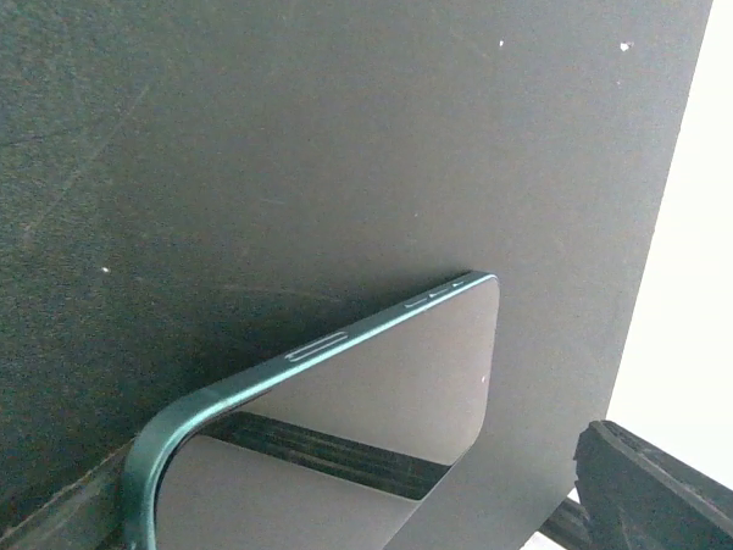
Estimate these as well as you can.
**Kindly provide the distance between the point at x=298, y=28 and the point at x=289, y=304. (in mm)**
about 62 mm

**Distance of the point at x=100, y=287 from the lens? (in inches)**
about 3.4 in

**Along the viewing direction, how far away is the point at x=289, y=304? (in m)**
about 0.119 m

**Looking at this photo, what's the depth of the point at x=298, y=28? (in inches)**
about 4.0 in

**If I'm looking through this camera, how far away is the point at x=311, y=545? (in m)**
about 0.131 m

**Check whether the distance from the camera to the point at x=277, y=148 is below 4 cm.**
no

